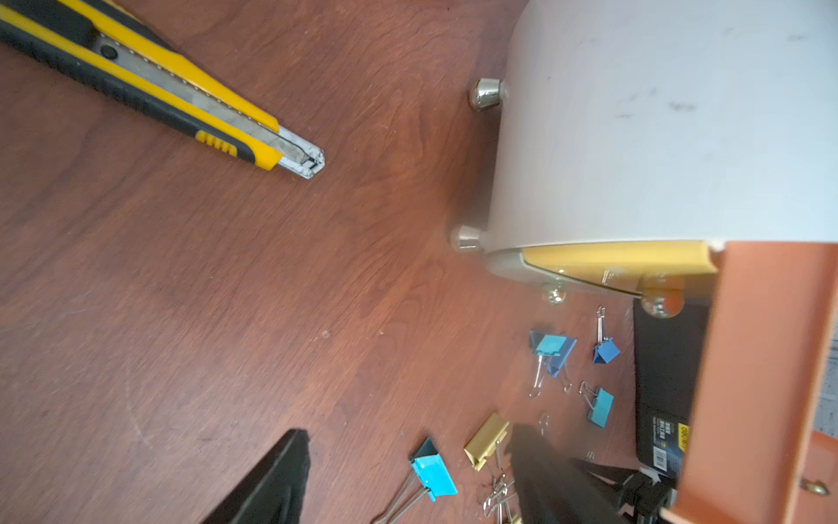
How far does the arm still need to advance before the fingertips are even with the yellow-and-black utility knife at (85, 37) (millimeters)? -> 89
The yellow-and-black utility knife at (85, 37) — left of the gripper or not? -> Yes.
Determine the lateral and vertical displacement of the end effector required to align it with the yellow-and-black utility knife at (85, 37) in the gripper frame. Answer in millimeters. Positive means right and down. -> (-137, -114)
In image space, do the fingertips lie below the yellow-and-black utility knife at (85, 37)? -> Yes.
